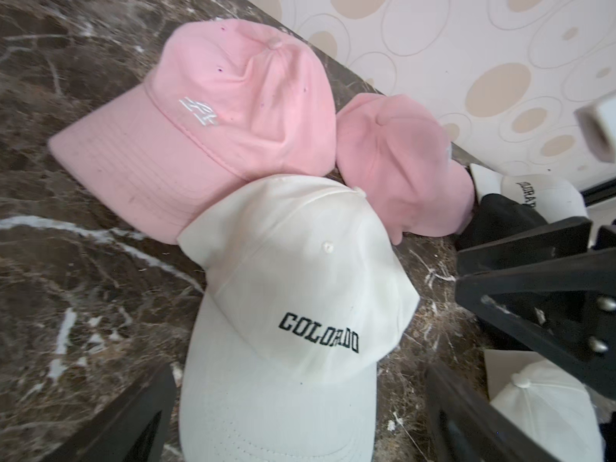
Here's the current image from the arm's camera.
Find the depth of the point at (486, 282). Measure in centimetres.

15.9 centimeters.

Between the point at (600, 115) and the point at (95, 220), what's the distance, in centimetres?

32.6 centimeters.

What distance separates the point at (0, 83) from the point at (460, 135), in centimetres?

72.8 centimeters.

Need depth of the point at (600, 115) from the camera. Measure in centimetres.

14.6 centimeters.

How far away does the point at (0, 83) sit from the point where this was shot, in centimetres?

18.9 centimeters.

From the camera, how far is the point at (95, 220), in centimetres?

18.9 centimeters.

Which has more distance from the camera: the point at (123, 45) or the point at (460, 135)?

The point at (460, 135).

